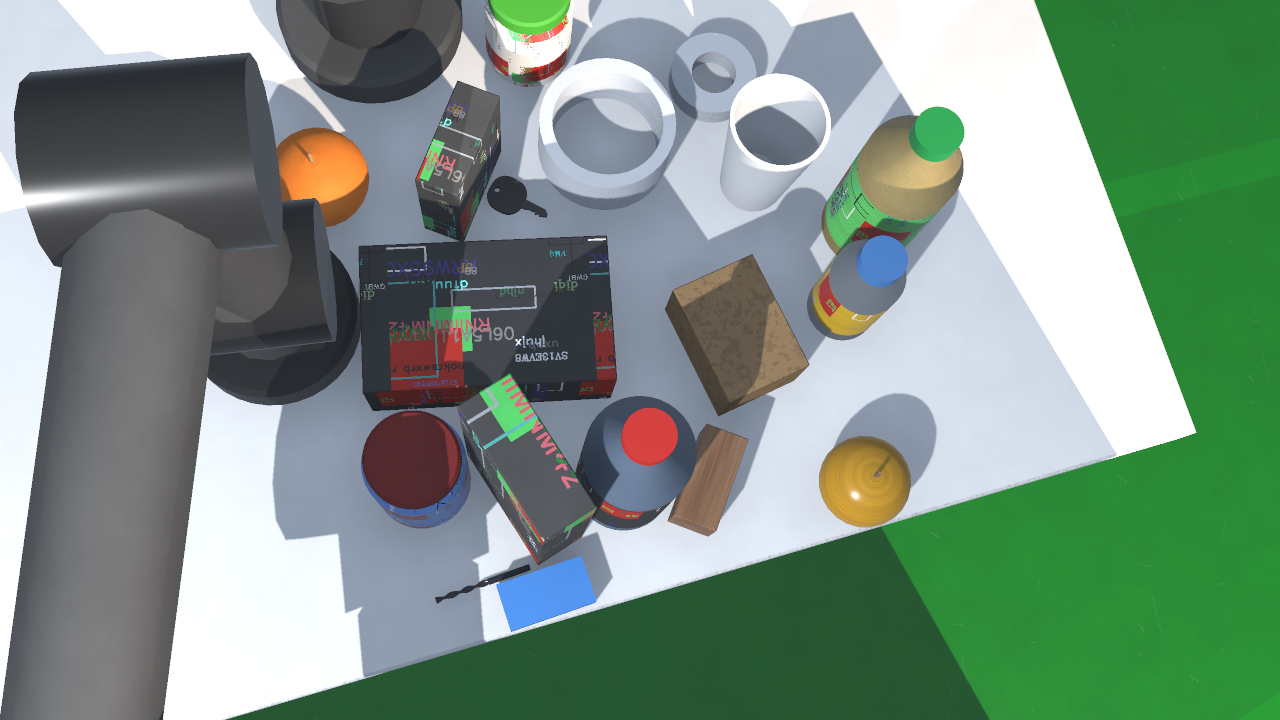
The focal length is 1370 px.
How far is pixel (314, 349) from me, looking through this camera?
A) 279 cm
B) 158 cm
C) 50 cm
D) 89 cm
D) 89 cm
Between the box at (459, 161) and pixel (457, 372), what's the distance?
A) 28 cm
B) 13 cm
C) 59 cm
D) 6 cm
B) 13 cm
Distance of the box at (459, 161) from the lens?
A) 52 cm
B) 86 cm
B) 86 cm
How far does the bottle at (858, 287) lie from the point of view of this shot?
A) 49 cm
B) 87 cm
B) 87 cm
Is pixel (457, 372) less than 200 cm from the camera?
A) Yes
B) No
A) Yes
How far from the camera would you say pixel (740, 187) is?
A) 93 cm
B) 60 cm
A) 93 cm
Distance of pixel (619, 177) from the lens?
A) 92 cm
B) 66 cm
A) 92 cm
Tell me the distance from the viewpoint to pixel (84, 454).
A) 27 cm
B) 58 cm
C) 124 cm
B) 58 cm
